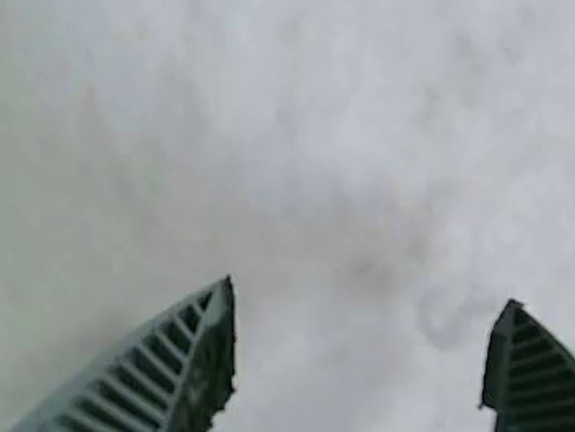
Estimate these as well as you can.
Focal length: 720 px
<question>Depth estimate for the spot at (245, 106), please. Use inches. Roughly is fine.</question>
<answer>6 in.</answer>
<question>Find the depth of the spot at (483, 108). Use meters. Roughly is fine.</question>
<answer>0.14 m.</answer>
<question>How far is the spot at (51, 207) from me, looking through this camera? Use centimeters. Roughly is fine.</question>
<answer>15 cm.</answer>
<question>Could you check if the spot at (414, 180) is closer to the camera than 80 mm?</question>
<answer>No.</answer>
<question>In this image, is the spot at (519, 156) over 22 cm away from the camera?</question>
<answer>No.</answer>
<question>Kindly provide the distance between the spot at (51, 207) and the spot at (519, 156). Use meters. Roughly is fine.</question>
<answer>0.09 m.</answer>
